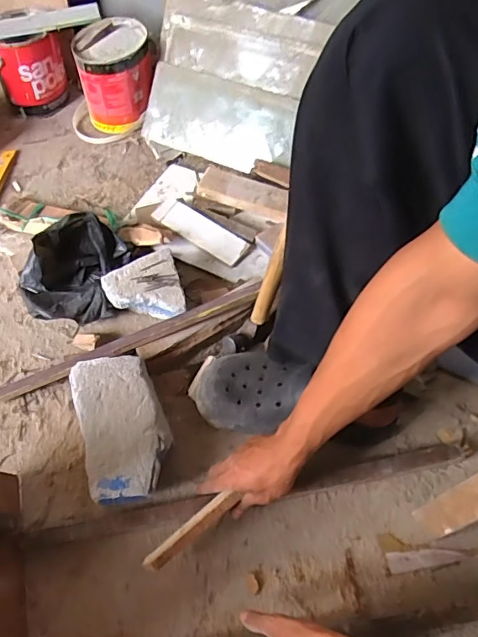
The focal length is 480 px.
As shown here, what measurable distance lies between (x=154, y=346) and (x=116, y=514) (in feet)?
0.826

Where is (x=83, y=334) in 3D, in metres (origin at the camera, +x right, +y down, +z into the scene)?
(-0.263, 0.029, 0.764)

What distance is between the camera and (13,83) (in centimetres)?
101.5

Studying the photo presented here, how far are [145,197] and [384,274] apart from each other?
649mm

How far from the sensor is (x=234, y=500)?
1.911 ft

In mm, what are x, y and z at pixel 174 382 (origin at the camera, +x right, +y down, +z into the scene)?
(-105, 103, 725)

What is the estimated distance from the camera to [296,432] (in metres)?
0.516

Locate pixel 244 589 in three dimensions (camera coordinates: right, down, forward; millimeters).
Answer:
(3, 344, 579)

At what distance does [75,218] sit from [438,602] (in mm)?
742

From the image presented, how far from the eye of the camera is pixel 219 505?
1.889 feet

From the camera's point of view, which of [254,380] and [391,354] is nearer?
[391,354]

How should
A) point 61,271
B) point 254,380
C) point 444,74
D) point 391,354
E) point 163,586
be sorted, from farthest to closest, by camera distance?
point 61,271, point 254,380, point 163,586, point 391,354, point 444,74

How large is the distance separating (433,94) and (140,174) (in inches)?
30.04

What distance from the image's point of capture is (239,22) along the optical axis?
955 millimetres

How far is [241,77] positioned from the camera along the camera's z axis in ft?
3.226

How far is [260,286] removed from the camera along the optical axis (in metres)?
0.768

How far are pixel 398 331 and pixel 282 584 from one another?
378mm

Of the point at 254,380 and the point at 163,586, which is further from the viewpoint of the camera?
the point at 254,380

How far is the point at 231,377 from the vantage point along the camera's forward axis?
659 mm

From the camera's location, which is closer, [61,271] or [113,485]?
[113,485]

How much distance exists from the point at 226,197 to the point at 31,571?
0.693 meters

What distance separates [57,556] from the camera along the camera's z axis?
0.563 metres

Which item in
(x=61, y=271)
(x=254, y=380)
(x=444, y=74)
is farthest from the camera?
(x=61, y=271)
